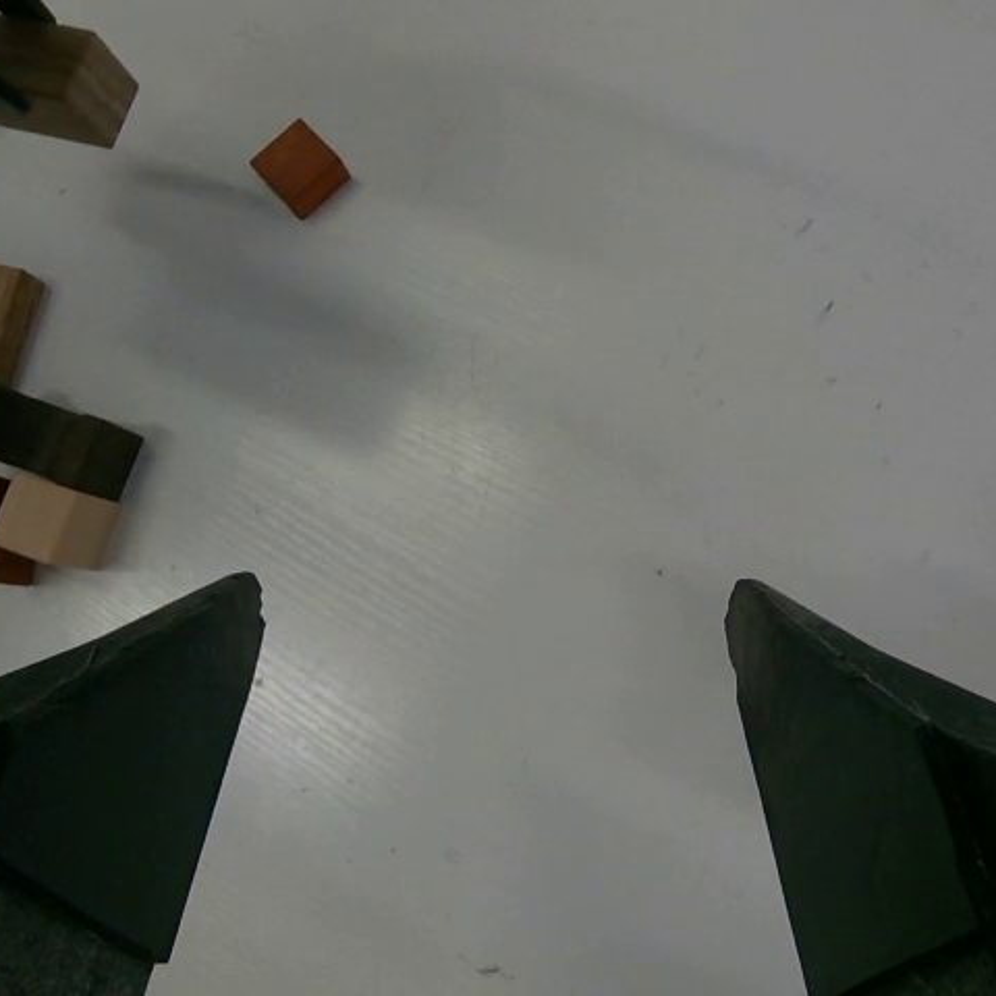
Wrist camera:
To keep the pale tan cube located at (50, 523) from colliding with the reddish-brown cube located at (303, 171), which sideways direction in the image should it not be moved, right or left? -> Right.
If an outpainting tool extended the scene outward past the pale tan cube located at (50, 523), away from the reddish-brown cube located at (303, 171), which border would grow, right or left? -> Left.
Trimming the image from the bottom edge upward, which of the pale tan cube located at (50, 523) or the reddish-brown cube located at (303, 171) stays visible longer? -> The reddish-brown cube.
